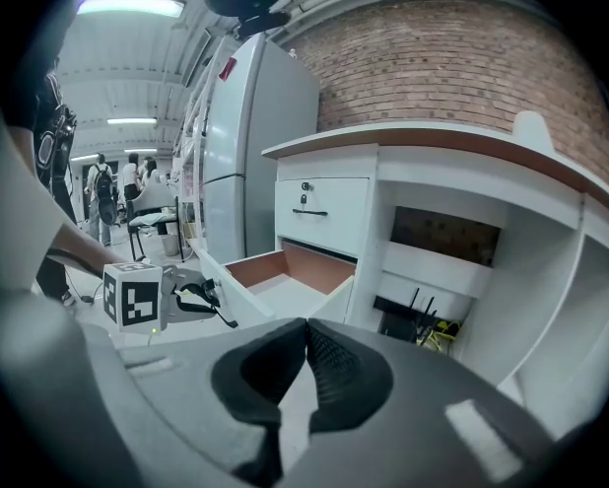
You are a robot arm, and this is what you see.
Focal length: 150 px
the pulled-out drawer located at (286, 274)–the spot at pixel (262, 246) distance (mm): 265
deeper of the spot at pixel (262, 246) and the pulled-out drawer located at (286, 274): spot at pixel (262, 246)
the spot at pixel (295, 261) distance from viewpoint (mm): 506
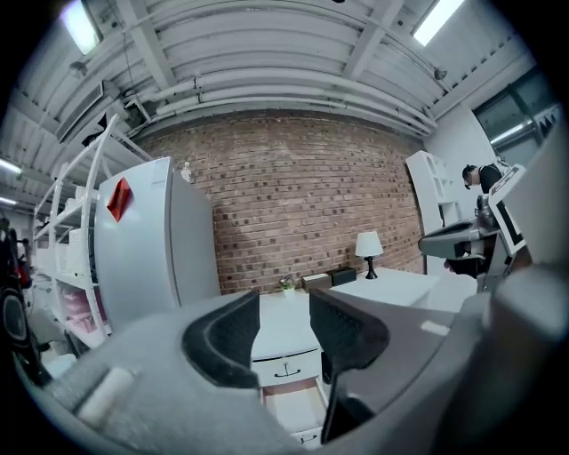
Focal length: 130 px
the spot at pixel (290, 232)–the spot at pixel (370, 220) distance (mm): 793
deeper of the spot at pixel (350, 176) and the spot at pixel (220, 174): spot at pixel (350, 176)
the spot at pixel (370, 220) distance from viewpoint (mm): 1171
